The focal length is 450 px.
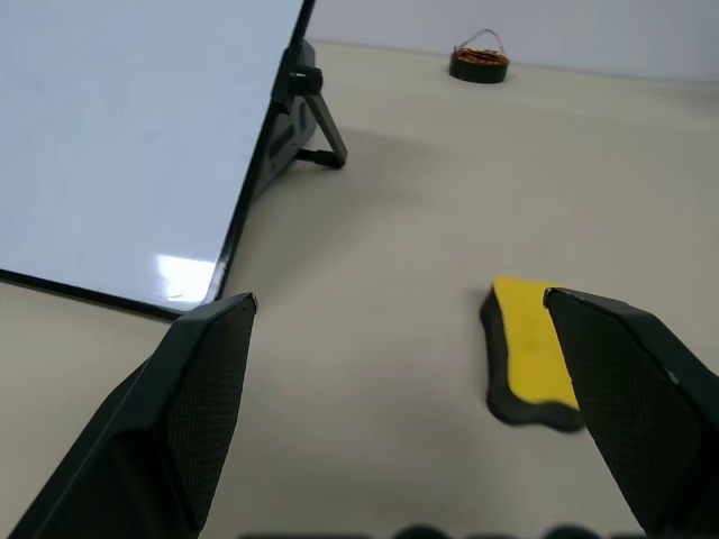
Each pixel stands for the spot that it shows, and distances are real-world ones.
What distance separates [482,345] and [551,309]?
0.093 metres

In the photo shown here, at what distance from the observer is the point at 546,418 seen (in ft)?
0.514

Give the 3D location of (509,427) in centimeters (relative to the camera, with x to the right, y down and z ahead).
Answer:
(5.6, 5.8, 16.0)

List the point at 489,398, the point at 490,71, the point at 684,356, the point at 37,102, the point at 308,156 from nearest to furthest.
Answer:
the point at 684,356 < the point at 489,398 < the point at 37,102 < the point at 308,156 < the point at 490,71

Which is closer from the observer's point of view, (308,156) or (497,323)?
(497,323)

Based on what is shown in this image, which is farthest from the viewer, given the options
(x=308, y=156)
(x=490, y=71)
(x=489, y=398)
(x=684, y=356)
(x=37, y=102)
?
(x=490, y=71)

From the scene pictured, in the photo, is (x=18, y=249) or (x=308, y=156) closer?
(x=18, y=249)

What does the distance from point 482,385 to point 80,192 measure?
0.200 m

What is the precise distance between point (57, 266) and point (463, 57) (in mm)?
467

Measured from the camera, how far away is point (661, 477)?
0.065 m

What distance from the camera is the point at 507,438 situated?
0.155 metres

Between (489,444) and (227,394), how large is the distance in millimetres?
106

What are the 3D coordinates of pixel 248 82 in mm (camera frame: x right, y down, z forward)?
(-51, -91, 215)

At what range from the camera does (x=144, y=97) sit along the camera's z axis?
21.7cm

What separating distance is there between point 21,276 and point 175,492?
0.606 ft

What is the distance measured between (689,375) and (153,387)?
77 millimetres

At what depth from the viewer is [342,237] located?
24.3 cm

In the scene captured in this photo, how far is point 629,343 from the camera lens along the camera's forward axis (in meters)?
0.072

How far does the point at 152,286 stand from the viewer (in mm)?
192

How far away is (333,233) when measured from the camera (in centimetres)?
24.6

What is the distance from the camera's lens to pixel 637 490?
0.228 ft

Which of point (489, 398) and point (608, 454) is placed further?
point (489, 398)

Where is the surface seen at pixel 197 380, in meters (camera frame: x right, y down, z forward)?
(-0.024, 0.017, 0.068)
